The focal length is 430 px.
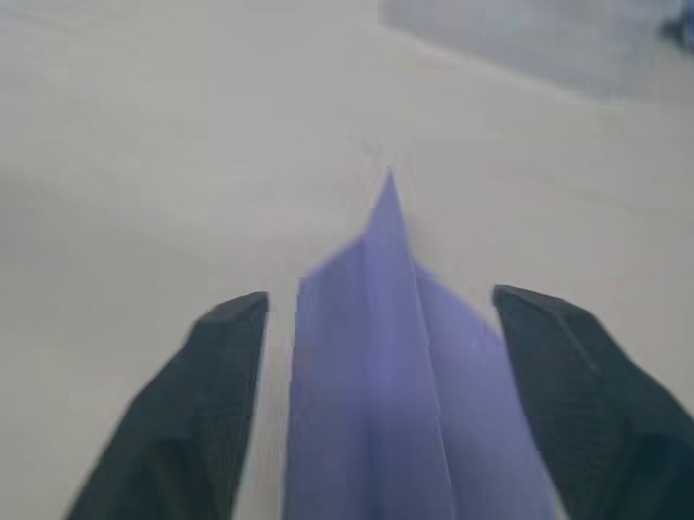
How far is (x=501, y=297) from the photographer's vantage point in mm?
100

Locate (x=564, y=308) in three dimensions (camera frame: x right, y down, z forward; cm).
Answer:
(4.0, 1.0, 7.8)

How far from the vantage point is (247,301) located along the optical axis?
0.097 metres

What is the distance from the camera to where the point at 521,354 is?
0.088 metres

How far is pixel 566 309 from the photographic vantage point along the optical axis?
0.078 metres

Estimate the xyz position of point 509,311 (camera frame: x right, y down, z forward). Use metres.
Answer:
(0.037, 0.012, 0.097)

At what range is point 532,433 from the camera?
0.082 metres

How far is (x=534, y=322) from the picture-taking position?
0.084m

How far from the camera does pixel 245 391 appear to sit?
3.07 inches

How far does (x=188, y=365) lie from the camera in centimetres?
6.8

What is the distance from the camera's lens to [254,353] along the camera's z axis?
0.291 feet
